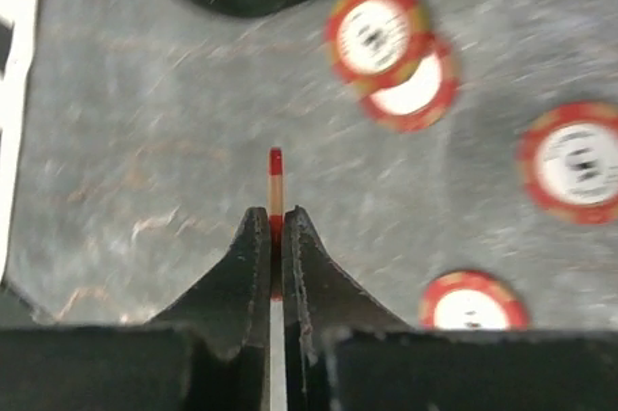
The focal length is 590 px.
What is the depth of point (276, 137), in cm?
25.7
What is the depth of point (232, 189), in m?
0.28
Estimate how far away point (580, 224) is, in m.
0.19
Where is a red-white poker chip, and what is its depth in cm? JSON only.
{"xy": [469, 303], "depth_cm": 21.8}
